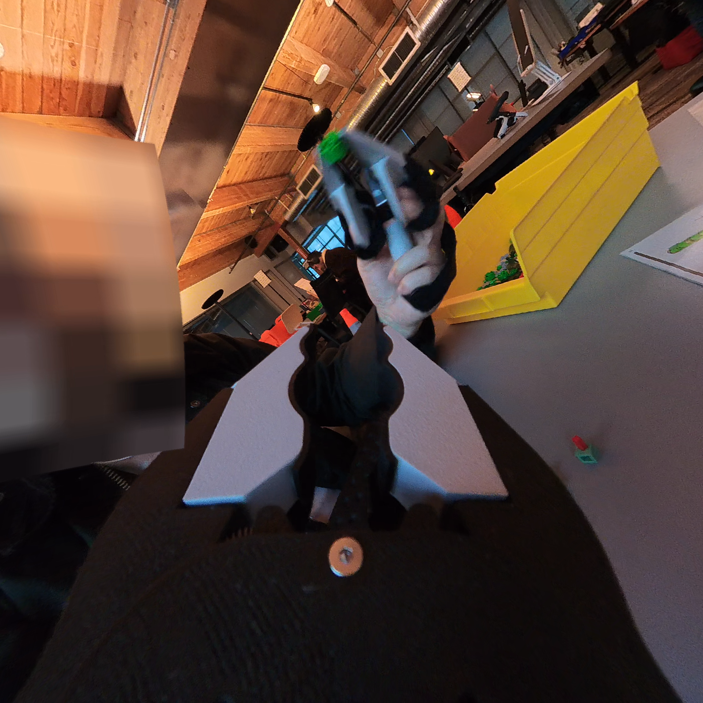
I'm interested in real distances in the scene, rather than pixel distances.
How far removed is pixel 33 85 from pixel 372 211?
141.88 inches

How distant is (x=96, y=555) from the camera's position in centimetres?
5.4

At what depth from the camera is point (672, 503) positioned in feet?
0.464

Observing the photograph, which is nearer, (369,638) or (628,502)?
(369,638)

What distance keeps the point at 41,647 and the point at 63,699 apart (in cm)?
30.1

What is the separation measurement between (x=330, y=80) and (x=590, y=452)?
6071mm

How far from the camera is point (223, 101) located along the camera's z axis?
2.852m

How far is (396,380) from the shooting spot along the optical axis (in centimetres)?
9.7

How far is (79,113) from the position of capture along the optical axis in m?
2.646

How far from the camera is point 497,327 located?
377 mm

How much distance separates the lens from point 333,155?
0.204m

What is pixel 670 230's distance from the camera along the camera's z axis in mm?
275

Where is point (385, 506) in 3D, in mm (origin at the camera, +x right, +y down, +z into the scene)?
(29, 133, 253)

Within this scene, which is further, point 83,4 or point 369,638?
point 83,4

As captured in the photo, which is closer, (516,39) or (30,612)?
(30,612)

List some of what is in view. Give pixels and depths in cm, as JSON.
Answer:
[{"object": "tabletop", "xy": [570, 380], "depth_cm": 23.5}]

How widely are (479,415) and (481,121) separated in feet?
9.881

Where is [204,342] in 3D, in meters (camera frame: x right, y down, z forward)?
(-0.228, -0.015, 0.459)
